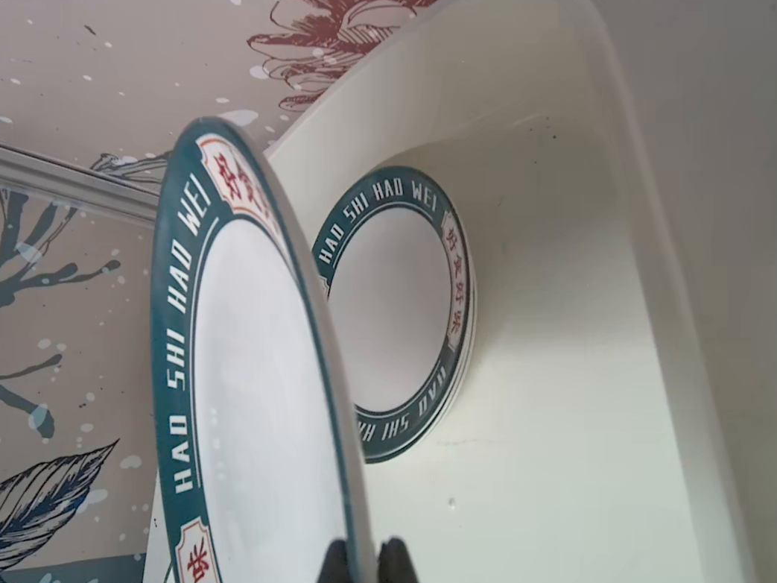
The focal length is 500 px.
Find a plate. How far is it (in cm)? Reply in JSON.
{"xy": [392, 251], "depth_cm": 35.4}
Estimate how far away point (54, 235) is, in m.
0.690
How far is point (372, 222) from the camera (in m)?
0.369
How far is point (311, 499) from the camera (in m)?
0.130
